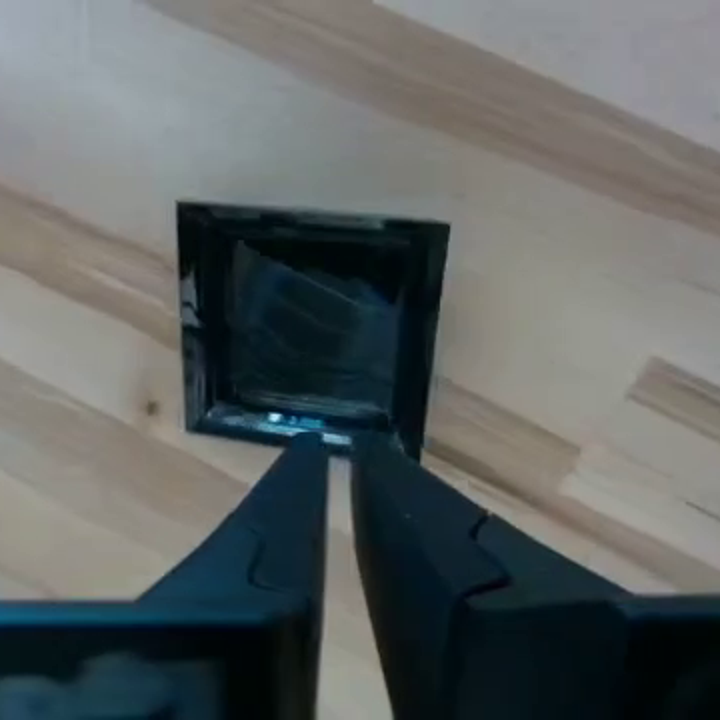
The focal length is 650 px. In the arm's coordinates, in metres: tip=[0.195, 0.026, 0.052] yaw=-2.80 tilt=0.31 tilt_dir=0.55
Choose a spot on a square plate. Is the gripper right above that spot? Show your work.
Square plate: pixel (311, 323)
Going straight down, the gripper lands at: (403, 336)
Offset right in the picture ≈ -0.023 m
Offset up in the picture ≈ 0.001 m
Picture right, in the arm's axes = (cos(yaw), sin(yaw)) = (cos(-2.80), sin(-2.80)) = (-0.942, -0.335)
Picture up, in the arm's axes = (-sin(yaw), cos(yaw)) = (0.335, -0.942)
Move = offset right × picture right + offset up × picture up = -0.023 × (-0.942, -0.335) + 0.001 × (0.335, -0.942) = (0.022, 0.007) m
Goal = tip + move = (0.195, 0.026) + (0.022, 0.007) = (0.217, 0.033) m
Distance to move = √(0.022² + 0.007²) = 0.023 m
Lined up (within 0.02 m)? 0.023 ≥ 0.02, so no
